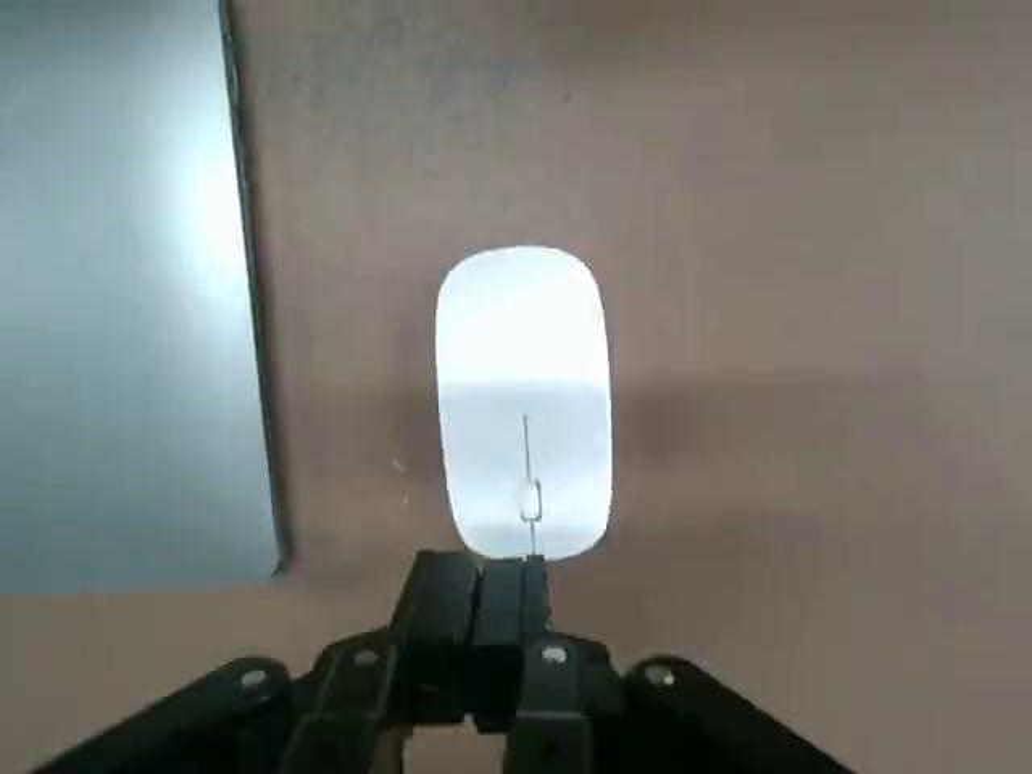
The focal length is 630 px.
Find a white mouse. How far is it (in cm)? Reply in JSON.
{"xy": [521, 323], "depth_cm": 21.2}
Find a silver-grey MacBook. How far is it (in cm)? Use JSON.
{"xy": [137, 484], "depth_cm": 22.6}
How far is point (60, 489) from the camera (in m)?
0.226
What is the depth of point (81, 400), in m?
0.221
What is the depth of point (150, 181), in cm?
21.1
